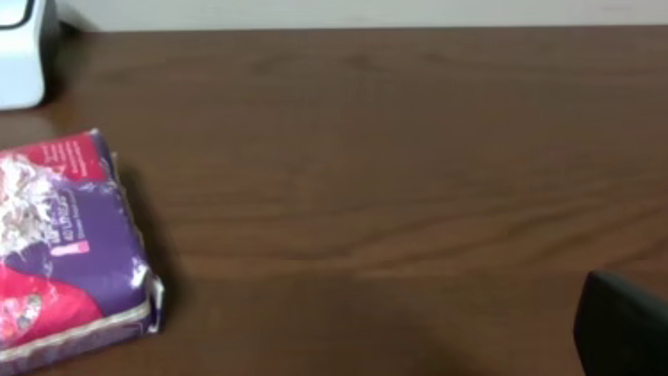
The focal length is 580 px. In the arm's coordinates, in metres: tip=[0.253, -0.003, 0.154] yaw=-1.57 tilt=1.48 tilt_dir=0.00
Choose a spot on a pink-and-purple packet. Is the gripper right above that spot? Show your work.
Pink-and-purple packet: at (8, 221)
Going straight down, the gripper lands: below the image
Gap right in the image ~ -0.127 m
Gap up in the image ~ 0.144 m
Image right, in the arm's axes = (cos(yaw), sin(yaw)) = (cos(-1.57), sin(-1.57)) = (0.001, -1.000)
Image up, in the arm's axes = (-sin(yaw), cos(yaw)) = (1.000, 0.001)
Move = gap right * image right + gap up * image up = -0.127 * (0.001, -1.000) + 0.144 * (1.000, 0.001) = (0.144, 0.127) m
Target = tip + move = (0.253, -0.003) + (0.144, 0.127) = (0.397, 0.124) m
Distance to move = sqrt(0.144**2 + 0.127**2) = 0.192 m
Lined up (within 0.02 m)? 0.192 >= 0.02, so no
